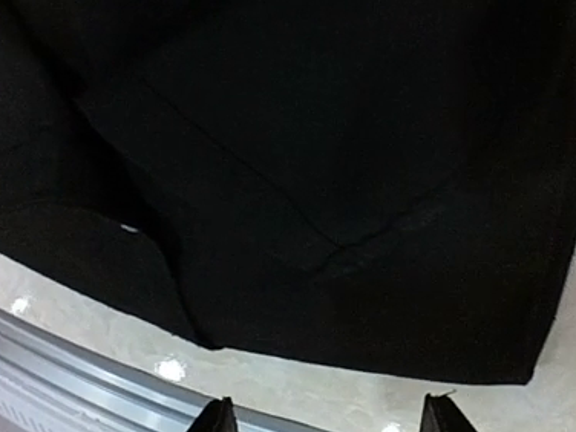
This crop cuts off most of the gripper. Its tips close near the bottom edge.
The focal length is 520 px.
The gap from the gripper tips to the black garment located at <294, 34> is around 0.095 meters.
